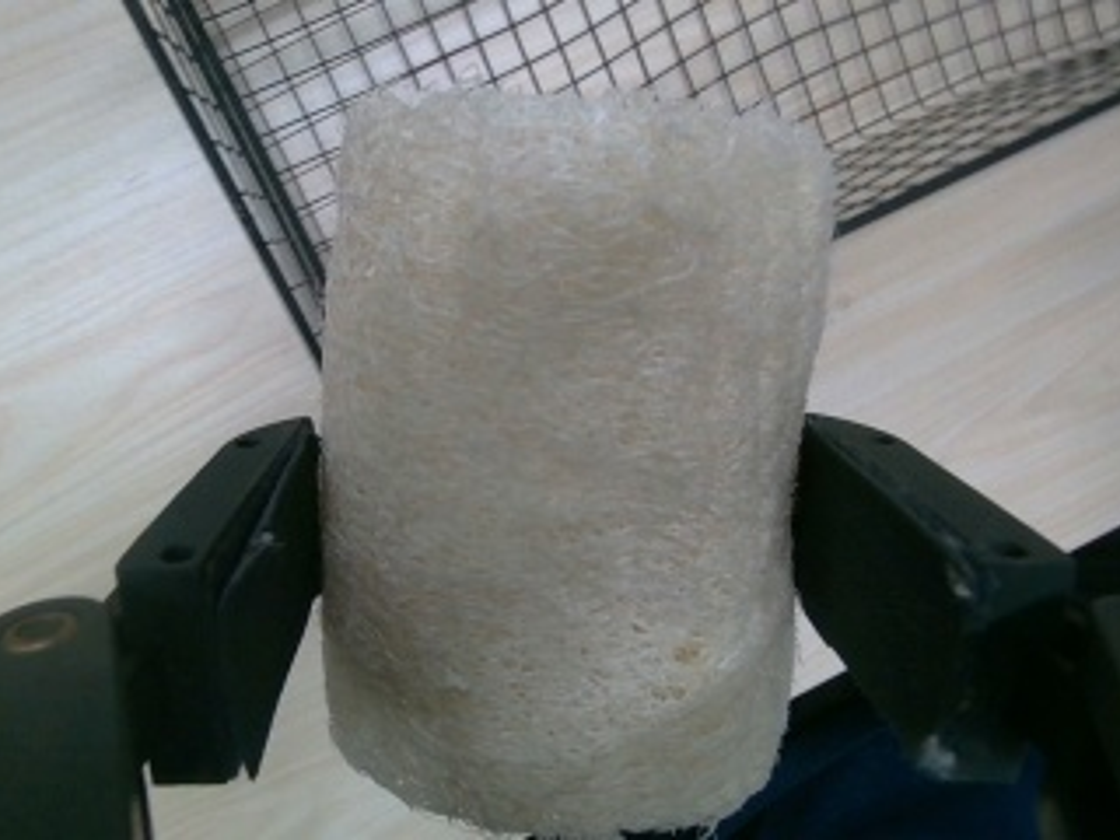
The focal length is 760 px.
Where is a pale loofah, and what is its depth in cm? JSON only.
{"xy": [565, 474], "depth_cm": 7.6}
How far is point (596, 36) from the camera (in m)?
0.263
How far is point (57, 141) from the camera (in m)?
0.244
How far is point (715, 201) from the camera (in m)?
0.071
